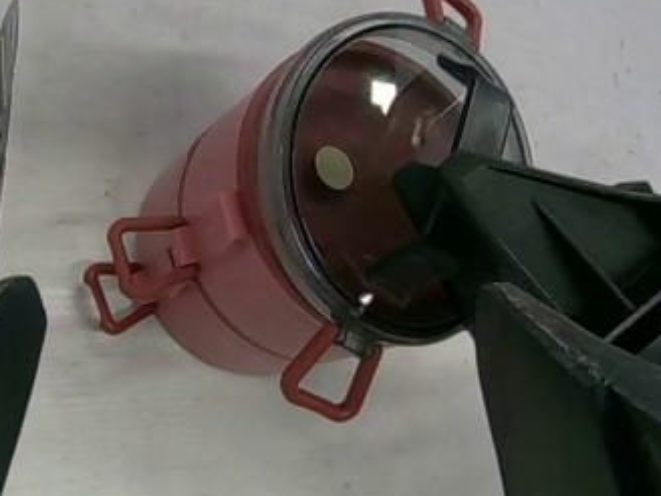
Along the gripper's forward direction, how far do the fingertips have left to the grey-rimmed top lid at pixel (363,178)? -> 155 millimetres.
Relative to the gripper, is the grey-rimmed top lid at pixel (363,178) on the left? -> No.
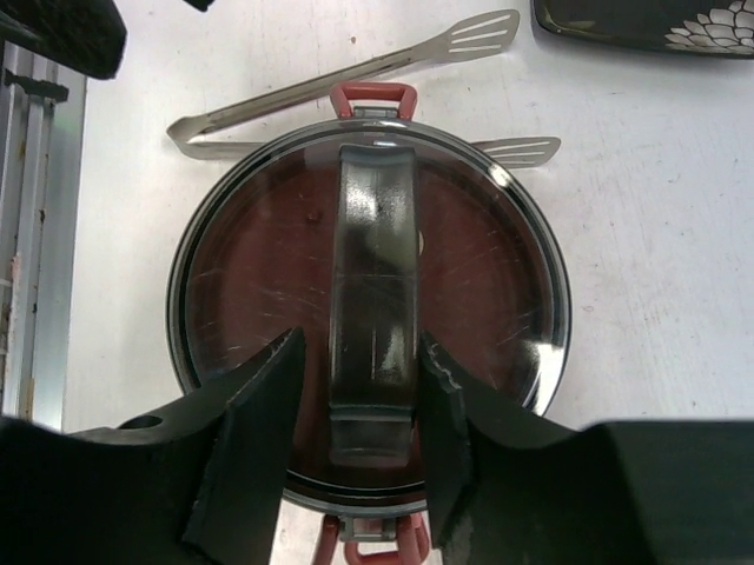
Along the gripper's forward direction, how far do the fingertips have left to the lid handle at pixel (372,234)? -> 12 millimetres.
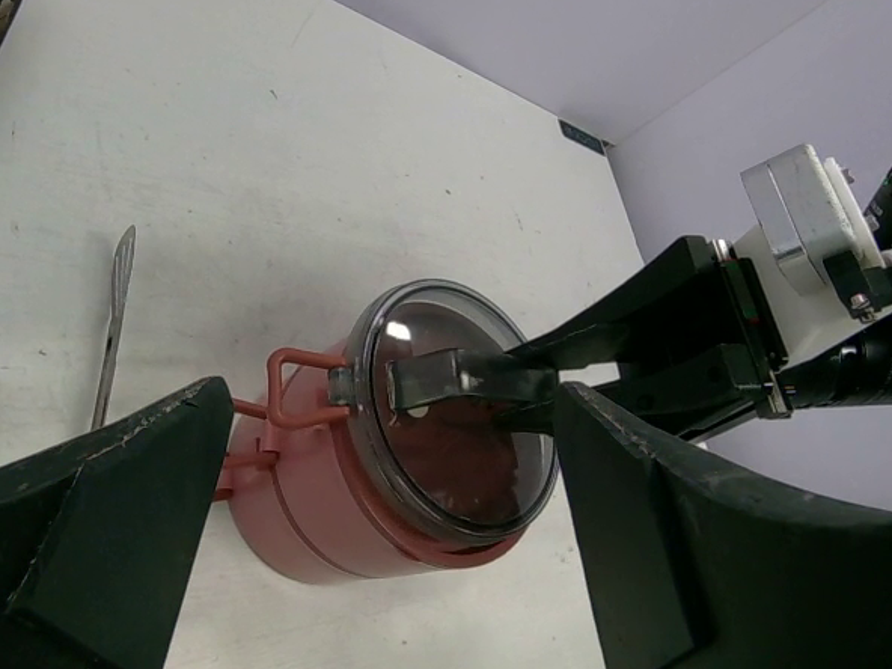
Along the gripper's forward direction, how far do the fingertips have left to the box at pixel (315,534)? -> 29 millimetres.
